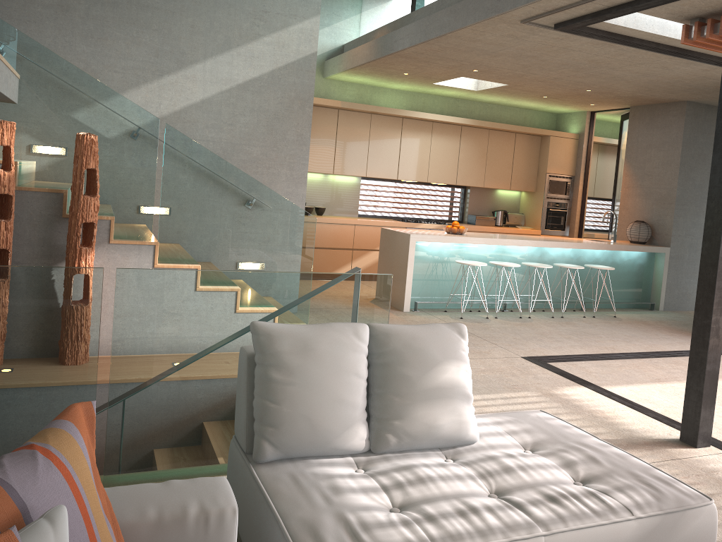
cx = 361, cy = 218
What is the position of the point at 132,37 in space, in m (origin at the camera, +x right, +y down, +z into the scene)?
(-2.14, -1.69, 5.82)

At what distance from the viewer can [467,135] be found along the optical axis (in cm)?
995

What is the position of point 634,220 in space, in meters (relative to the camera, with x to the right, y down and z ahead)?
(4.11, 0.03, 9.37)

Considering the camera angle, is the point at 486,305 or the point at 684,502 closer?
the point at 684,502

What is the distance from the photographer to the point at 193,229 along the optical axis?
4881 mm

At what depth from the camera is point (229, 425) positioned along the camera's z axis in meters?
2.94

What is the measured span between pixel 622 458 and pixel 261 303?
169 centimetres

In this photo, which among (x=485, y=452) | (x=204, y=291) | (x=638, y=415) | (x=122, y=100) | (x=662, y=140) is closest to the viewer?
(x=485, y=452)

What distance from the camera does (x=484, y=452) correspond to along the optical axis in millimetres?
2524

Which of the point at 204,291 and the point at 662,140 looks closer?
the point at 204,291

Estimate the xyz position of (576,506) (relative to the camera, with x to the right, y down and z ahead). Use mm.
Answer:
(725, 968, 2098)

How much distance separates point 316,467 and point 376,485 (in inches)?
9.2

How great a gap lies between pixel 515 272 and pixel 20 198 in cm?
572

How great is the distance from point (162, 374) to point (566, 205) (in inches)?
353

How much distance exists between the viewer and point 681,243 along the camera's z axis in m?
8.83

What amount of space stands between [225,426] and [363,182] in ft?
23.5

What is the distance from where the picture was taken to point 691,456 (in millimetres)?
3660

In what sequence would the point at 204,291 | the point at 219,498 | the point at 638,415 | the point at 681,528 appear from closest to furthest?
the point at 219,498 < the point at 681,528 < the point at 204,291 < the point at 638,415

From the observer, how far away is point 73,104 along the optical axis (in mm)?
4479

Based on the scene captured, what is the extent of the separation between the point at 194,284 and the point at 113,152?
2.23 metres

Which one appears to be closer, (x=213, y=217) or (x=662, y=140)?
(x=213, y=217)

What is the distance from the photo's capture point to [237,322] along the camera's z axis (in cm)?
291

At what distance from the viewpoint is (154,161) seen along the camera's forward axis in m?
4.72
